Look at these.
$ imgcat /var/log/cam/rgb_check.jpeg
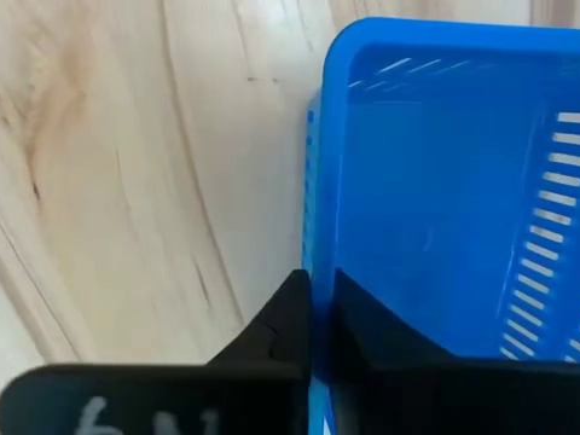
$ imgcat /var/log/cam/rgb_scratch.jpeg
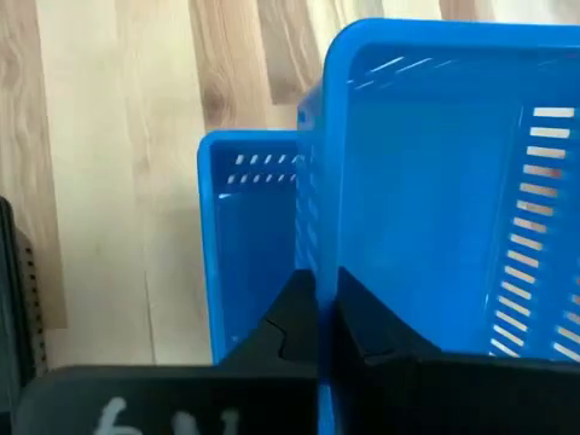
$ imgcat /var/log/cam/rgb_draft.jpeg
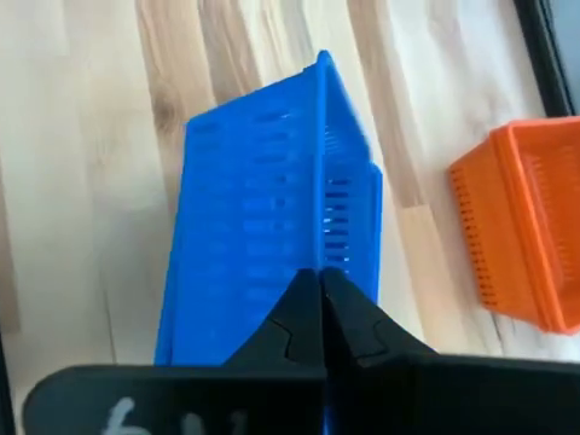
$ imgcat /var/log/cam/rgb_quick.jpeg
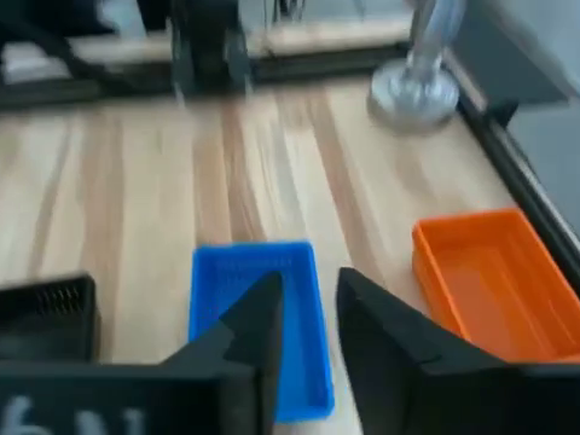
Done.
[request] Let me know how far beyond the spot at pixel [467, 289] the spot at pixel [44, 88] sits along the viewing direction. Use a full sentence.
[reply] The additional distance from the camera to the spot at pixel [44, 88], beyond the spot at pixel [467, 289], is 157mm.
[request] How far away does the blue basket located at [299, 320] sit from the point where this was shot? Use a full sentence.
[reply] Along the camera's viewing axis, the blue basket located at [299, 320] is 391mm out.
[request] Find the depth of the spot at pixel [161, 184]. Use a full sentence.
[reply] The distance from the camera to the spot at pixel [161, 184] is 503mm.
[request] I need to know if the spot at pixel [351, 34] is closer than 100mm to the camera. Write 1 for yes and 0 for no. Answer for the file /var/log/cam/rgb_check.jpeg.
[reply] 1
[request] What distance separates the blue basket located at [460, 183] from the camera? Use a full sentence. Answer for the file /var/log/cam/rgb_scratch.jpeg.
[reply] In camera coordinates, the blue basket located at [460, 183] has a depth of 159mm.
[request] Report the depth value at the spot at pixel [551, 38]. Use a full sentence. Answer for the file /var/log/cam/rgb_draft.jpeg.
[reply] By my estimate, the spot at pixel [551, 38] is 435mm from the camera.
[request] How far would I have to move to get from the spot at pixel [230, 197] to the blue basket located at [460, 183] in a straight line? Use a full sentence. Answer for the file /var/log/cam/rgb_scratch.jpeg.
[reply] Measured in 3D, the distance from the spot at pixel [230, 197] to the blue basket located at [460, 183] is 118mm.
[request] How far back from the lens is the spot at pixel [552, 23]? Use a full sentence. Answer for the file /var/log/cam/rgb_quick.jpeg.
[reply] The depth of the spot at pixel [552, 23] is 2490mm.
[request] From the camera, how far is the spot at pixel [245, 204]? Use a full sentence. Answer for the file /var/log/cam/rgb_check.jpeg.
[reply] Looking through the camera, the spot at pixel [245, 204] is about 136mm away.
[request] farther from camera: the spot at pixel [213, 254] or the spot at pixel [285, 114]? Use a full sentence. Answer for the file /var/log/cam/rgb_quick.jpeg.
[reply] From the camera's viewpoint, the farther of the spot at pixel [213, 254] and the spot at pixel [285, 114] is the spot at pixel [285, 114].
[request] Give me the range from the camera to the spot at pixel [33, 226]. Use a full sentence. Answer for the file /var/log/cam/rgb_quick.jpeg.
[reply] The camera sees the spot at pixel [33, 226] at a depth of 458mm.
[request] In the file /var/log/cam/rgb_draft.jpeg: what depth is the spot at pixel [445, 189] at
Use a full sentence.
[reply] The spot at pixel [445, 189] sits 347mm from the camera.
